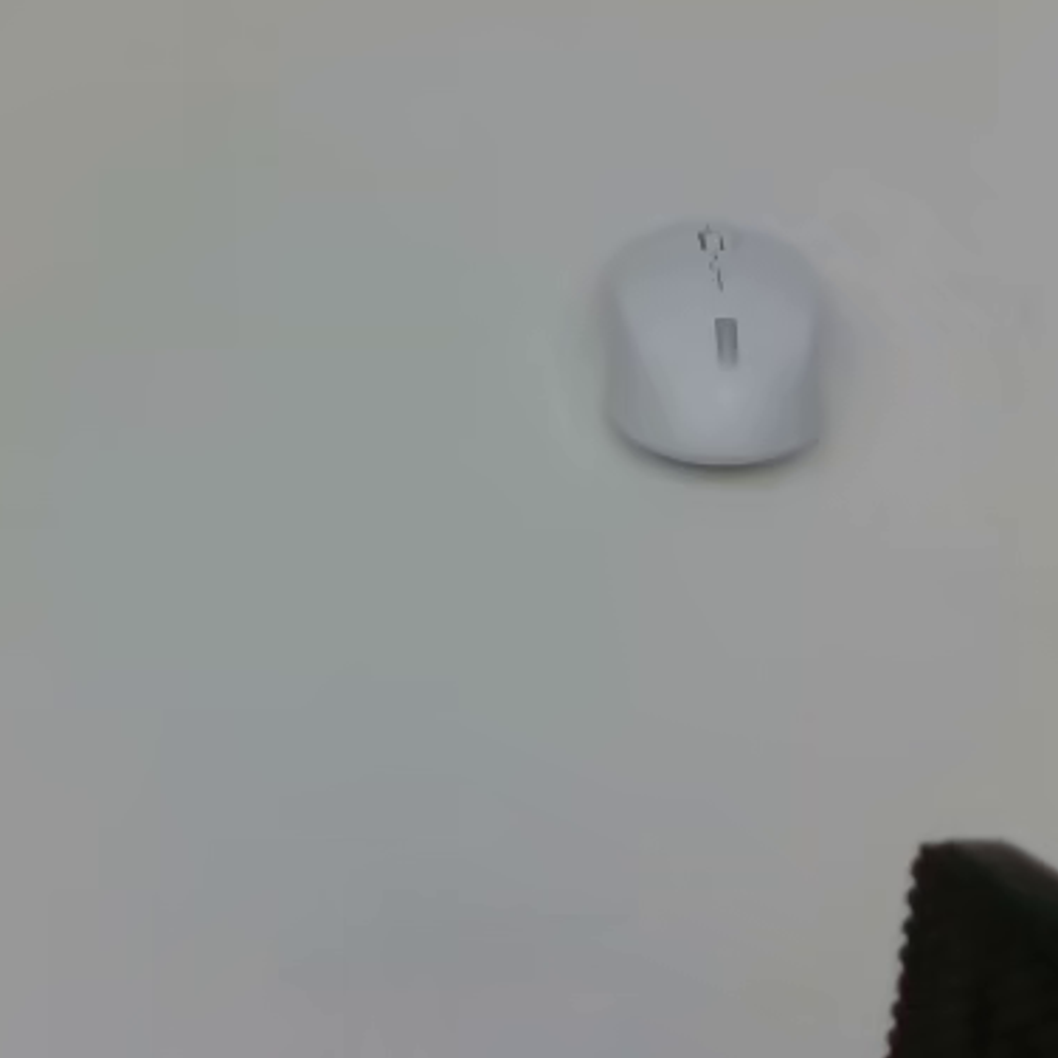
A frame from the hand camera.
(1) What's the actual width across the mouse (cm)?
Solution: 5.5 cm
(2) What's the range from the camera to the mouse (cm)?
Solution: 45.8 cm
